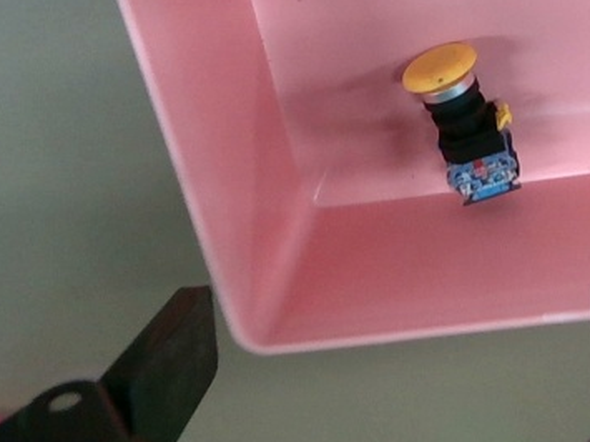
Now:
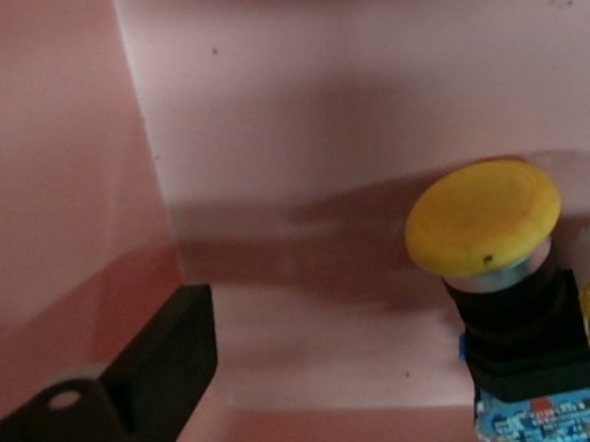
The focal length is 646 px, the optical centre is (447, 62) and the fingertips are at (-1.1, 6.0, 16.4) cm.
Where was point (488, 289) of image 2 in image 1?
[443, 100]
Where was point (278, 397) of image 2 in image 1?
[342, 197]
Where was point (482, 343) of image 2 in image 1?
[444, 133]
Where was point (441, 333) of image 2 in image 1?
[427, 148]
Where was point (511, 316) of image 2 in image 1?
[456, 114]
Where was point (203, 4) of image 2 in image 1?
out of view
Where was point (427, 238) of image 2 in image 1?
[412, 79]
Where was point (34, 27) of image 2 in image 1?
out of view
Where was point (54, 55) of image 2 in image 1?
[223, 5]
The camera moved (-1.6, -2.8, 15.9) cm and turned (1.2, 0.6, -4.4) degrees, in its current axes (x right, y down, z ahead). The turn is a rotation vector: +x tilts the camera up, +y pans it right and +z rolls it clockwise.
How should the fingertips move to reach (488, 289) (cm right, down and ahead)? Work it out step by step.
Match in image 1: (443, 100)
Lens distortion: small
With the camera's turn undone = (443, 100) rotated by (-1.2, -0.6, 4.4) degrees = (433, 113)
Disparity in y = 113 - 289 = -176 px
Pixels from centre = 113 - 62 = 51 px
Depth = (focal length * move down - pixels from centre * move ahead) / disparity = (646 * (-2.8) - 51 * 15.9) / (-176) = (-1808.8 - 810.9) / (-176) = -2619.7 / (-176) = 14.9 cm
Right of the camera = (x - centre x) * depth / focal length = (488 - 447) * 14.9 / 646 = 0.9 cm
Down from the camera = (y - centre y) * depth / focal length = (289 - 62) * 14.9 / 646 = 5.2 cm
Offset = (right, down, depth) - fingertips = (0.9, 5.2, 14.9) - (-1.1, 6.0, 16.4) = (2.0, -0.8, -1.5) cm
If I closed now, would that point be between the fingertips? maybe
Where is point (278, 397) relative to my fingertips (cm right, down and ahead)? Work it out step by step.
Match in image 1: (342, 197)
Lens distortion: small
With the camera's turn undone = (342, 197) rotated by (-1.2, -0.6, 4.4) degrees = (324, 203)
Disparity in y = 203 - 397 = -194 px
Pixels from centre = 203 - 62 = 141 px
Depth = (focal length * move down - pixels from centre * move ahead) / disparity = (646 * (-2.8) - 141 * 15.9) / (-194) = (-1808.8 - 2241.9) / (-194) = -4050.7 / (-194) = 20.9 cm
Right of the camera ~ -5.5 cm
Down from the camera ~ 11.0 cm
Offset = (right, down, depth) - fingertips = (-5.5, 11.0, 20.9) - (-1.1, 6.0, 16.4) = (-4.4, 5.0, 4.5) cm
If I closed now, would that point be between the fingertips? no
